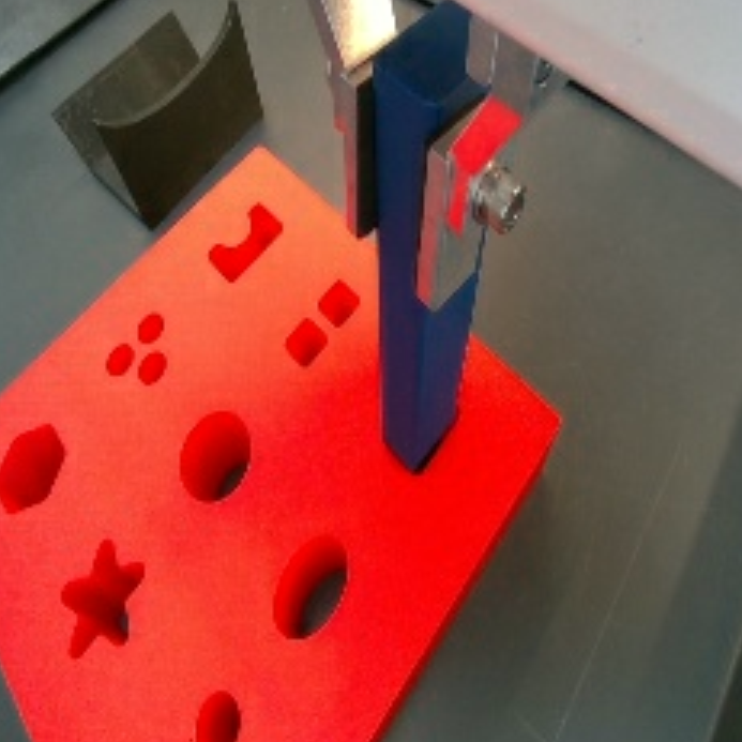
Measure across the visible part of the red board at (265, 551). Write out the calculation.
Actual span ≈ 23.2 cm
Edges: (46, 353), (411, 683)
Apparent span = √((411 − 46)² + (683 − 353)²) = 492 px
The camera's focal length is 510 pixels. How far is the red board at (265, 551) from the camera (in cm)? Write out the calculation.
Distance from the camera = focal length × actual span ÷ apparent span = 510 × 23.2 ÷ 492 = 24.0 cm
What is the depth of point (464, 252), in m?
0.137
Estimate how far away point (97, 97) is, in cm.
40.2
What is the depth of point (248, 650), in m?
0.208
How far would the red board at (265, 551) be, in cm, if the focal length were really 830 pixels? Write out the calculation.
Distance from the camera = focal length × actual span ÷ apparent span = 830 × 23.2 ÷ 492 = 39.1 cm
